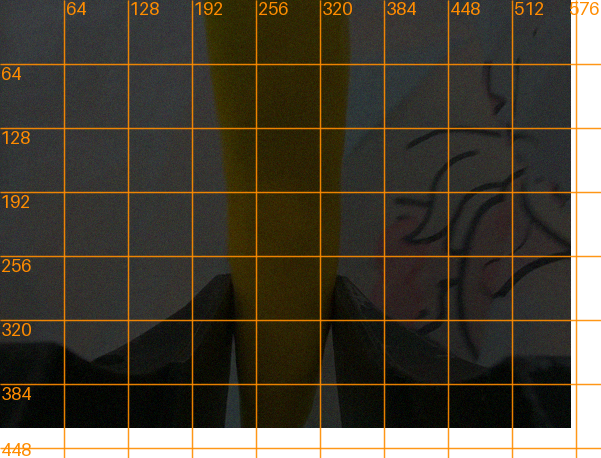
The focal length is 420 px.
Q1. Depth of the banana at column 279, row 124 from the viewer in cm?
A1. It's roughly 10.0 centimetres from the lens.

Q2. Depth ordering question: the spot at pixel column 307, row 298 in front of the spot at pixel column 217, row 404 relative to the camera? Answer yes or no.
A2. No.

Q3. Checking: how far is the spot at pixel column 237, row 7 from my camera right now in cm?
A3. Roughly 9.1 centimetres.

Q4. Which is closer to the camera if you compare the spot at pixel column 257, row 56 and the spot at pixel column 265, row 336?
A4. The spot at pixel column 257, row 56, I think.

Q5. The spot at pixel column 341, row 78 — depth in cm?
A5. The depth is 10.5 centimetres.

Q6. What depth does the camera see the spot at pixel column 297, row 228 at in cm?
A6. Looks like 11.1 centimetres.

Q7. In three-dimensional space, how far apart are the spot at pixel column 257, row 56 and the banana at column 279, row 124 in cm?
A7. About 1.6 centimetres apart.

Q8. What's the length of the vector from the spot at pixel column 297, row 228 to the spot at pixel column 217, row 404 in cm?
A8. Approximately 4.7 centimetres.

